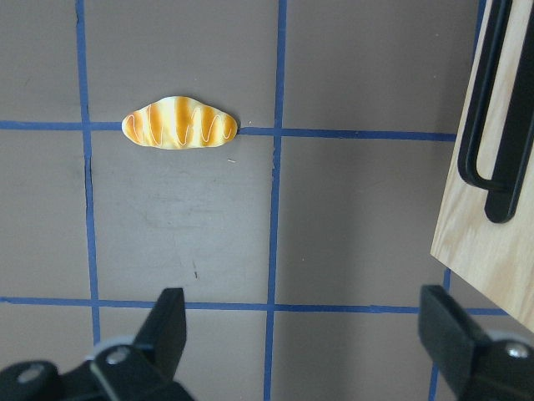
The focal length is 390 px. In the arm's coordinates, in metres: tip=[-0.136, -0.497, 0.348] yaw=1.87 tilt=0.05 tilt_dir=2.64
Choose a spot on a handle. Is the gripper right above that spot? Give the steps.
Handle: pixel (520, 125)
Spot straight below the gripper: (279, 183)
Gap right in the image ≈ 0.165 m
Gap up in the image ≈ 0.067 m
Image right, in the arm's axes = (cos(yaw), sin(yaw)) = (cos(1.87), sin(1.87)) = (-0.295, 0.956)
Image up, in the arm's axes = (-sin(yaw), cos(yaw)) = (-0.956, -0.295)
Move = gap right * image right + gap up * image up = 0.165 * (-0.295, 0.956) + 0.067 * (-0.956, -0.295) = (-0.113, 0.138) m
New position = tip + move = (-0.136, -0.497) + (-0.113, 0.138) = (-0.249, -0.359) m
Length of the move = sqrt((-0.113)^2 + 0.138^2) = 0.178 m
Lined up (within 0.02 m)? 0.178 >= 0.02, so no
